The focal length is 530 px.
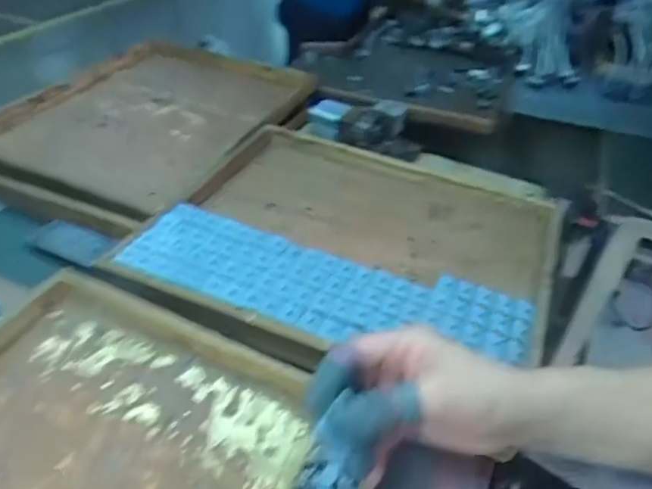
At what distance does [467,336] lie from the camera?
55.9 centimetres

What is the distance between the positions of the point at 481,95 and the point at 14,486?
38.67 inches

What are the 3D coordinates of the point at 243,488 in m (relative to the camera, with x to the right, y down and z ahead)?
(-0.073, 0.218, 0.474)

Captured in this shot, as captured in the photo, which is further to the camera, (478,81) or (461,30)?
(461,30)

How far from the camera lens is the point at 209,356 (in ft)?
1.804

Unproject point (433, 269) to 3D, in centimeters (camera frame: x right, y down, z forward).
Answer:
(14.4, 3.3, 69.6)

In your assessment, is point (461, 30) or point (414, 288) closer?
point (414, 288)

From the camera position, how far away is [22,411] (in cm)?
49.6

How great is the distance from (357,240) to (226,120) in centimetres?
39.6

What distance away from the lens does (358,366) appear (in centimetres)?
32.2

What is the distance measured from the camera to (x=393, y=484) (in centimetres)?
45.4

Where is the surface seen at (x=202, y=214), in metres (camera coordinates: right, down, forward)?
(-0.160, -0.039, 0.694)

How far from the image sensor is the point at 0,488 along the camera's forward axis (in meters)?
0.440

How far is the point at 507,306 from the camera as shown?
0.596 m

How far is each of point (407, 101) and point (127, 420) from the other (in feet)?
2.674

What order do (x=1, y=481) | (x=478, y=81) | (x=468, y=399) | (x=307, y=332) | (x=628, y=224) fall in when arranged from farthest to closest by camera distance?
(x=478, y=81), (x=628, y=224), (x=307, y=332), (x=1, y=481), (x=468, y=399)

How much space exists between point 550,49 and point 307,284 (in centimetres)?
84.8

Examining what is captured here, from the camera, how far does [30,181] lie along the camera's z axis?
30.34 inches

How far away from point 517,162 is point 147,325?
78.7 centimetres

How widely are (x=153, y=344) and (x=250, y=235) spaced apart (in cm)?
17.6

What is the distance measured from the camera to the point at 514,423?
312 millimetres

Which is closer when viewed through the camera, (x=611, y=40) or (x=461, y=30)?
(x=611, y=40)

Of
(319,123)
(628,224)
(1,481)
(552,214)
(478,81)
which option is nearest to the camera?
(1,481)
